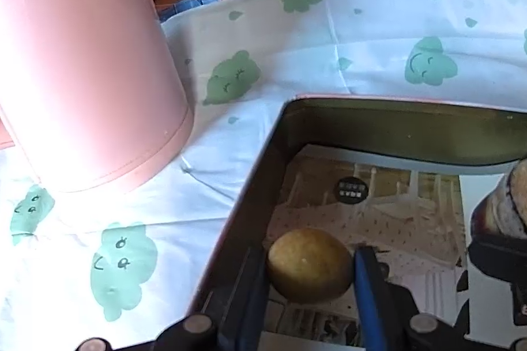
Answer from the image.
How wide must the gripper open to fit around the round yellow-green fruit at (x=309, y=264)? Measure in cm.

roughly 2.7 cm

